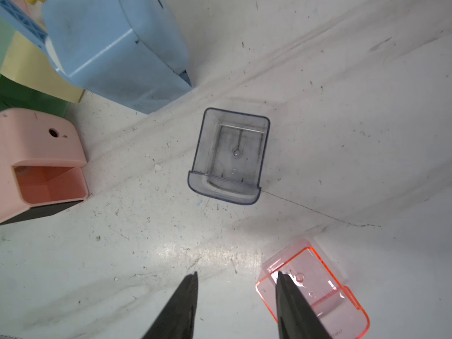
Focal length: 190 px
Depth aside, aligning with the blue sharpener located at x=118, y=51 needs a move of 2.7 in left and 3.8 in up.
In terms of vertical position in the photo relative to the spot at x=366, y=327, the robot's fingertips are further up.
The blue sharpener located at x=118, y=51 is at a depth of 4.3 in.
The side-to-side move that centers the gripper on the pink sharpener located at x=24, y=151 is 6.6 in left.
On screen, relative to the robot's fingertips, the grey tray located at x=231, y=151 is higher.
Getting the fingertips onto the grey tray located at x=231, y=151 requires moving 0.3 in left, 1.1 in up and 3.9 in forward.
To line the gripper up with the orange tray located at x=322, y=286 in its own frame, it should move 2.7 in right and 2.4 in down.
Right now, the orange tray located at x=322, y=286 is 3.9 in from the gripper tips.
